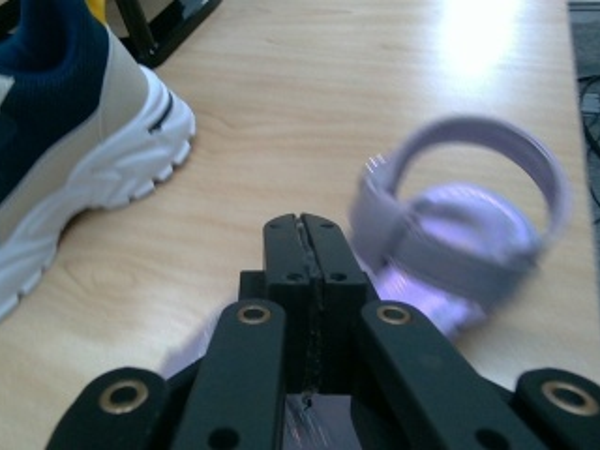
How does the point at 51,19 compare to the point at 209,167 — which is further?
the point at 209,167

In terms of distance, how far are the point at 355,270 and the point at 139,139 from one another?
170mm

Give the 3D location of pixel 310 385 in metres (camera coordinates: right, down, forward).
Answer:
(0.002, 0.032, 0.081)

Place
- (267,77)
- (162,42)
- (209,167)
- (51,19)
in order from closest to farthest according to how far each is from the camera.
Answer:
1. (51,19)
2. (209,167)
3. (267,77)
4. (162,42)

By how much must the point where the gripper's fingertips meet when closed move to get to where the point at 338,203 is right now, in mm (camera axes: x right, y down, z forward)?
(20, -17, 97)

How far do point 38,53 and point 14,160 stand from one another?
2.79 inches

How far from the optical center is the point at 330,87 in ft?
0.91

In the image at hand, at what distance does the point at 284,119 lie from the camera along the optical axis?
10.19 inches

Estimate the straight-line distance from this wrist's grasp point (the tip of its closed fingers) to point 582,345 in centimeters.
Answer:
11.8

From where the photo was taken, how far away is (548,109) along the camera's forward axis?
239 mm

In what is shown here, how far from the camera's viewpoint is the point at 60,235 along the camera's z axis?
0.21 m

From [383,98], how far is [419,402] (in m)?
0.24

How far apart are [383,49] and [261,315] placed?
0.28 meters

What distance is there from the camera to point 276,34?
0.33 metres

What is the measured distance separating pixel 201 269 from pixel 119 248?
0.05 m

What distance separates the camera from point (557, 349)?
0.16 meters

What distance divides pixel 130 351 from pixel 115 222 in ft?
0.26

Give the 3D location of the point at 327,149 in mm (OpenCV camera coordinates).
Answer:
(15, -44, 237)

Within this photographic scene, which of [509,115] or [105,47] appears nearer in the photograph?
[105,47]

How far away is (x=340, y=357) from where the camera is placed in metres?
0.08

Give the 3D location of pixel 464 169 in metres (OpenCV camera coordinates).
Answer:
(0.083, -0.028, 0.217)

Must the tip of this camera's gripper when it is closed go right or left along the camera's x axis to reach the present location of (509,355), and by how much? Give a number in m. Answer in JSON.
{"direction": "right", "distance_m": 0.078}

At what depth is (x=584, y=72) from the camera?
1.30 m

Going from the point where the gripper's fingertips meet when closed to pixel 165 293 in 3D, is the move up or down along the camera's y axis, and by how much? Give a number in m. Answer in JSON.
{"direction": "down", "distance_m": 0.026}

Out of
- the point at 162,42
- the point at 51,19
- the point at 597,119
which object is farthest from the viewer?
the point at 597,119

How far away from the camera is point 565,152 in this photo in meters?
0.22
